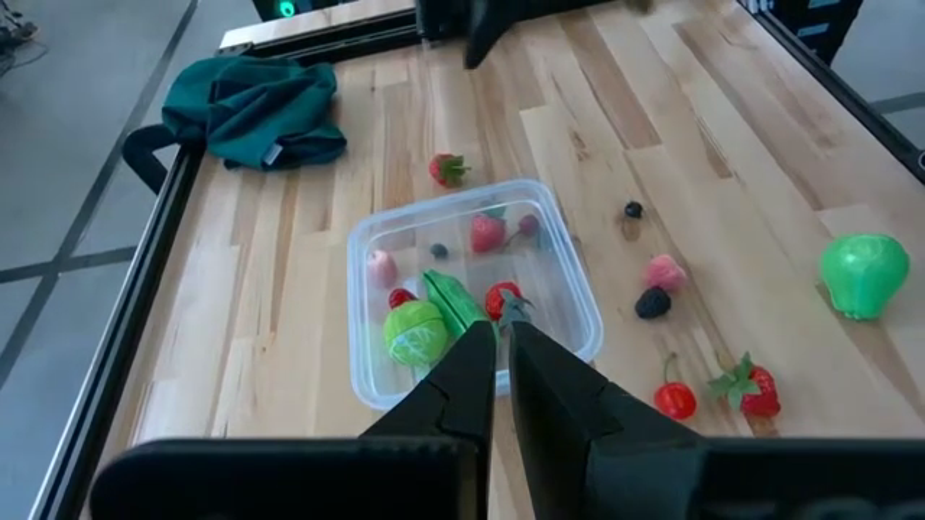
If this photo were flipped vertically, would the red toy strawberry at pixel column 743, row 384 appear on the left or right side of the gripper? right
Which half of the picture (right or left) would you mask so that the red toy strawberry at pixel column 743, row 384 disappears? right
